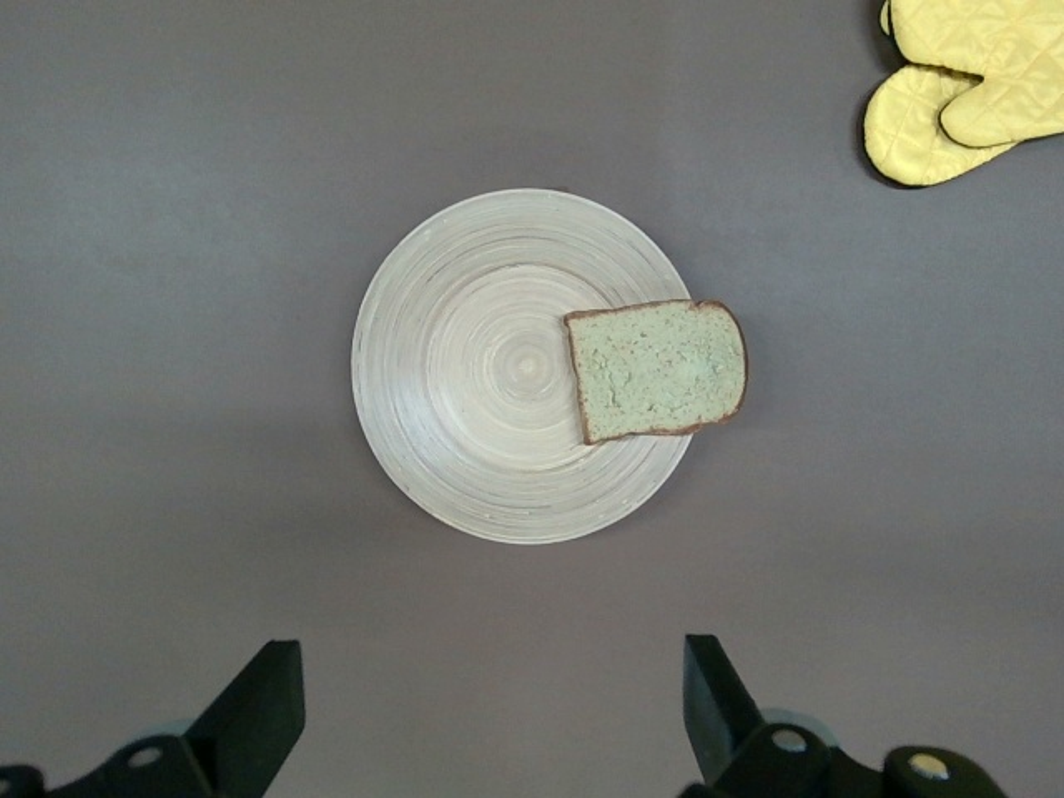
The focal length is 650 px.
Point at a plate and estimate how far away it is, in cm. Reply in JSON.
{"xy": [464, 366], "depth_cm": 57.5}
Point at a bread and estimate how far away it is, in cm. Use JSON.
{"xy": [659, 371], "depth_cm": 53.0}
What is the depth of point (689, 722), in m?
0.143
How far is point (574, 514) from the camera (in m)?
0.569
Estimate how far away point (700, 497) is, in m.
0.596
